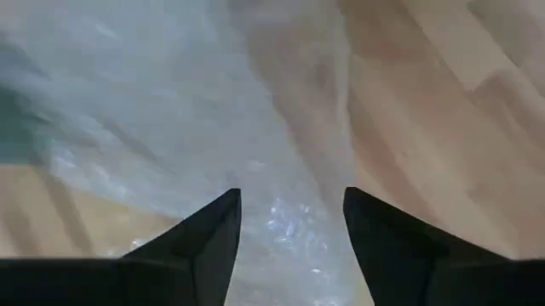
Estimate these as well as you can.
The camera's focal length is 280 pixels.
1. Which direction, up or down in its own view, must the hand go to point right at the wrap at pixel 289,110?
up
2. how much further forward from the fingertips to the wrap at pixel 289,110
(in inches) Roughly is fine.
4 inches
